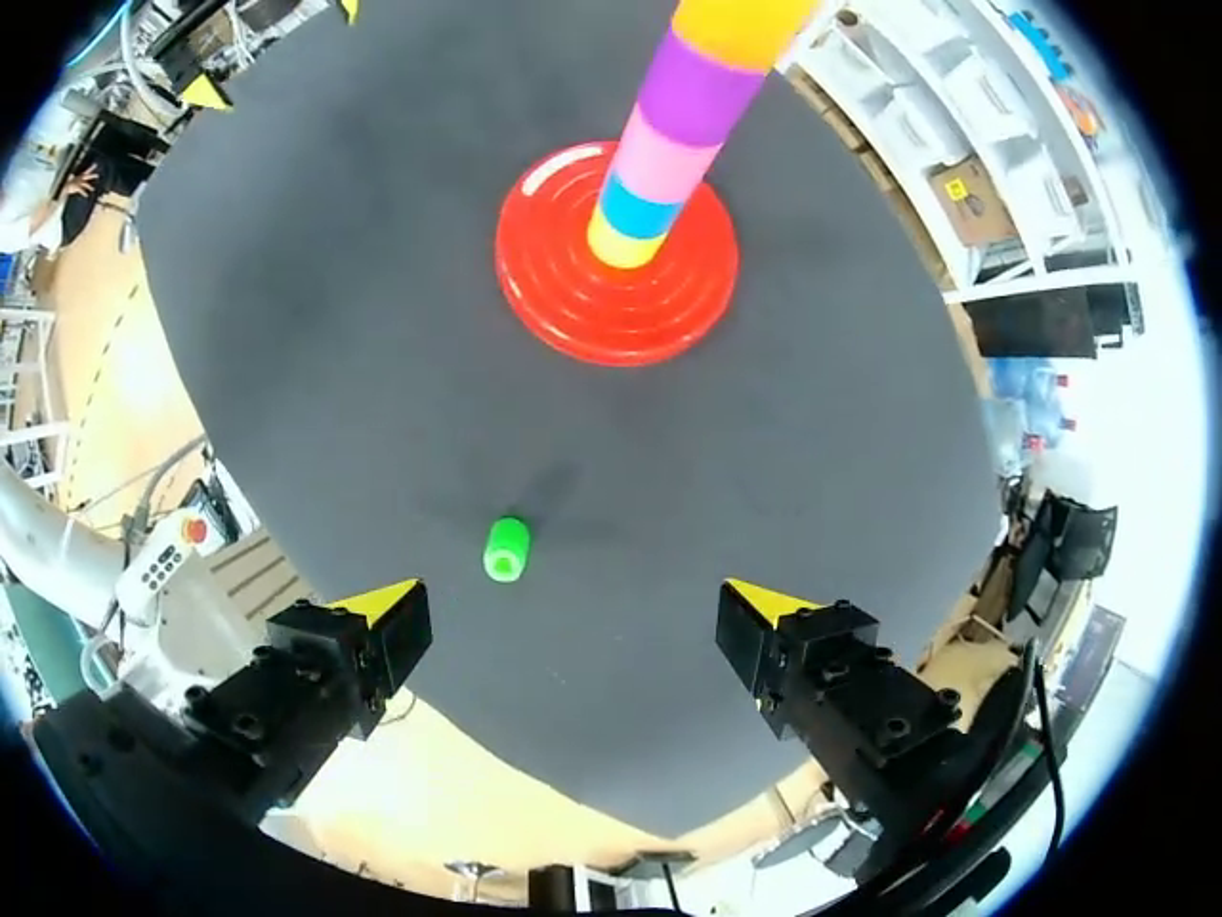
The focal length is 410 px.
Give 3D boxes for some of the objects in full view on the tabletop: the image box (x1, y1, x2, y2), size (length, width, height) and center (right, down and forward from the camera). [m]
1. green cylinder: [483, 516, 531, 583]; [0.026, 0.025, 0.053]; [-0.065, 0.056, 0.251] m

